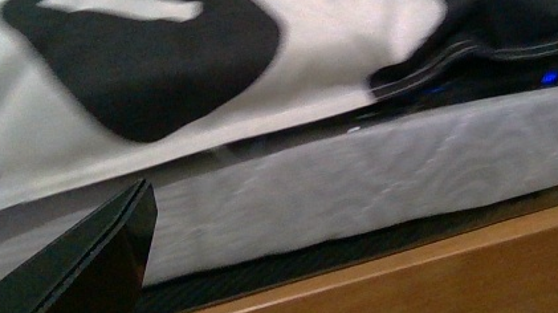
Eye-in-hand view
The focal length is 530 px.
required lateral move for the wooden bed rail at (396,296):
Right
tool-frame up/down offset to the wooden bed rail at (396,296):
Down 11.2 centimeters
